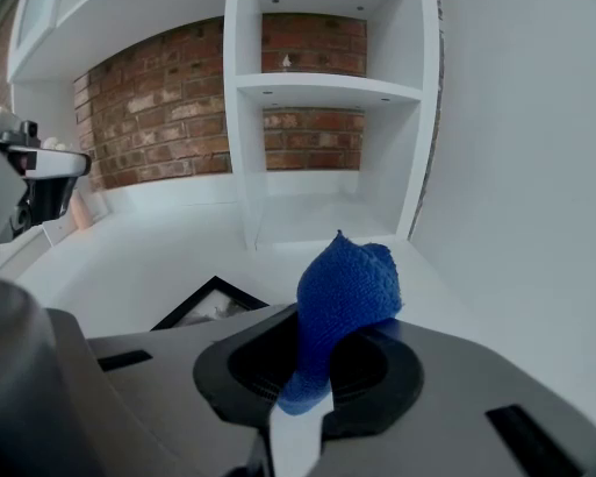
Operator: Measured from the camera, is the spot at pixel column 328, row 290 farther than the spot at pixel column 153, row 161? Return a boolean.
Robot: false
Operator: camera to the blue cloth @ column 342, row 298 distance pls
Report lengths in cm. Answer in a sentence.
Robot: The blue cloth @ column 342, row 298 sits about 7.7 centimeters away.
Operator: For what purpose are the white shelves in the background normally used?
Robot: Shelves are normally used for storing or displaying items.
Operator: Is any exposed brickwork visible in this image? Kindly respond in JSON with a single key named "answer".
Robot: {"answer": "yes"}
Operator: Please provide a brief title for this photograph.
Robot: Robotic Gripper in a White Shelving Area
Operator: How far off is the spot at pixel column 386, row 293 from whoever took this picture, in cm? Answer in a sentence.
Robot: I'd estimate 7.3 centimeters.
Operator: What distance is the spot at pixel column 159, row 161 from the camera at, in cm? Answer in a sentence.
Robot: It's 48.8 centimeters away.
